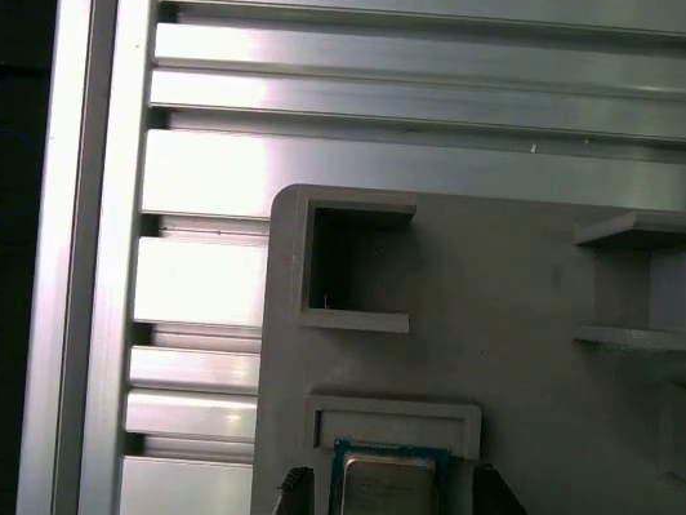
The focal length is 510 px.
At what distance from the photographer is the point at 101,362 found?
7.34 inches

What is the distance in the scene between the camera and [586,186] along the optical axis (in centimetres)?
18.4

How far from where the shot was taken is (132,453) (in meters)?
0.19

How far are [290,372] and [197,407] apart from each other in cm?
3.8

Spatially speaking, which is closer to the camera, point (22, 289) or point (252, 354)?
point (252, 354)

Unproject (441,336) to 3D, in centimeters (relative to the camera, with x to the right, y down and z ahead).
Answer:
(3.4, 2.8, 17.6)

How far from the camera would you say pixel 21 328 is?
1067mm

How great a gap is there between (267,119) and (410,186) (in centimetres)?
5.9

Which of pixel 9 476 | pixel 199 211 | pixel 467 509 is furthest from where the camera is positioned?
pixel 9 476

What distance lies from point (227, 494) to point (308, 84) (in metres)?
0.15

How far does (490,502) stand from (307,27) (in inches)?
6.77

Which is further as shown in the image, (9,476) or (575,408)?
(9,476)

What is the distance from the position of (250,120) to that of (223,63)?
23 mm

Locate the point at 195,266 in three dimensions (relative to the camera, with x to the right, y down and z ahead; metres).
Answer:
(-0.054, 0.003, 0.188)

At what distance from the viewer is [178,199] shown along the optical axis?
0.624 ft

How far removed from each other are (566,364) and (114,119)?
0.611ft

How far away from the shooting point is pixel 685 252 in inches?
6.12

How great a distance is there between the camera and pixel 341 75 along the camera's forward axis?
0.19 meters

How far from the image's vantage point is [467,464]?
166 mm

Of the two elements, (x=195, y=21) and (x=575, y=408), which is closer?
(x=575, y=408)

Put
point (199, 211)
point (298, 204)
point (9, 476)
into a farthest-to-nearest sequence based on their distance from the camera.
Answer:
point (9, 476), point (199, 211), point (298, 204)

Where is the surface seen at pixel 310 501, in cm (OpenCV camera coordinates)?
(-0.8, 6.3, 12.8)

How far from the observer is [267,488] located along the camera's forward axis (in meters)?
0.17
